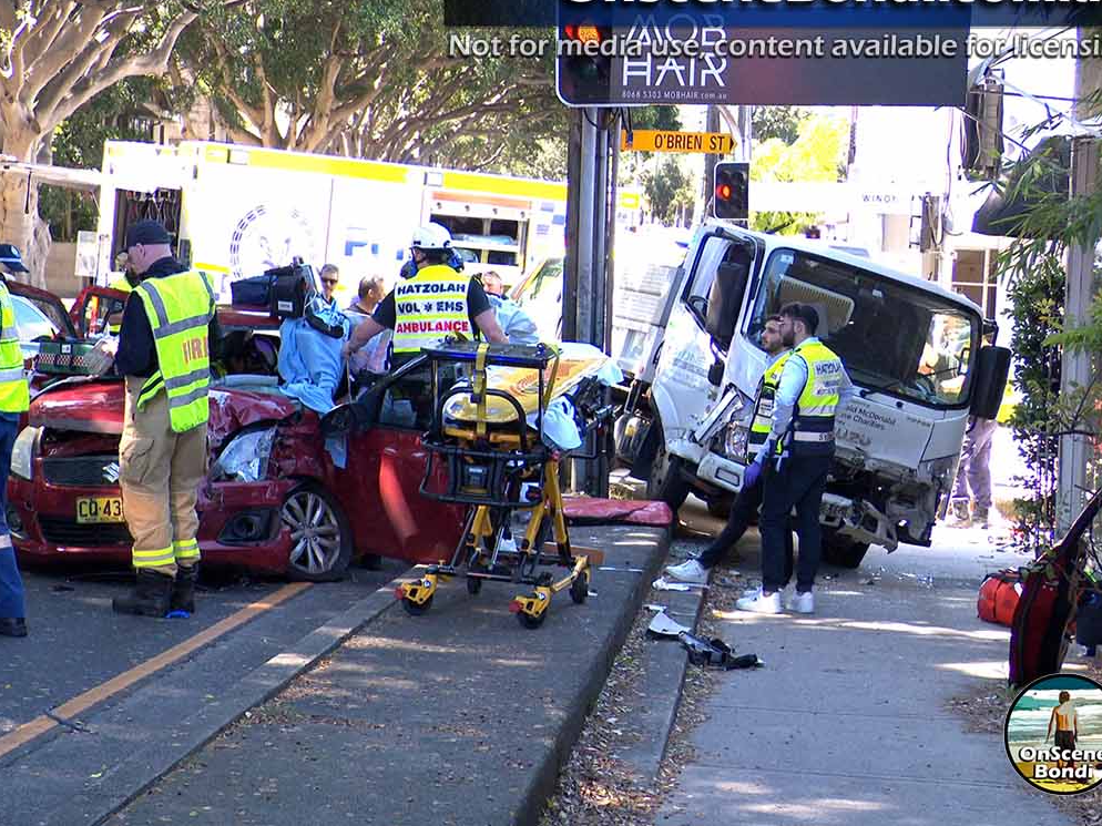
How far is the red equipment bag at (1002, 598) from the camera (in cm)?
993.8
